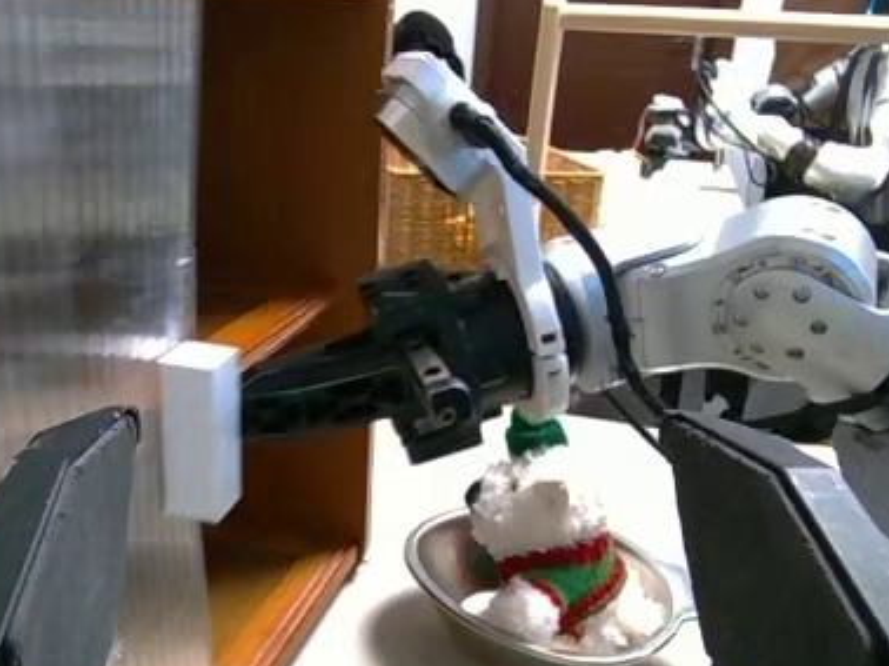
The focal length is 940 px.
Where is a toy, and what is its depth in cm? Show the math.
Position in the image: (565, 596)
Edges: (492, 468), (591, 652)
Apparent size = sqrt((591 - 492)^2 + (652 - 468)^2) = 209 px
True size ≈ 9.6 cm
Depth = focal length * true size / apparent size = 940 * 9.6 / 209 = 43.2 cm
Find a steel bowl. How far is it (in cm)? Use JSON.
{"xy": [450, 565], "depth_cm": 48.2}
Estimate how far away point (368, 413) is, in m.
0.350
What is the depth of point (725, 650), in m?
0.095
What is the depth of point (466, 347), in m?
0.336
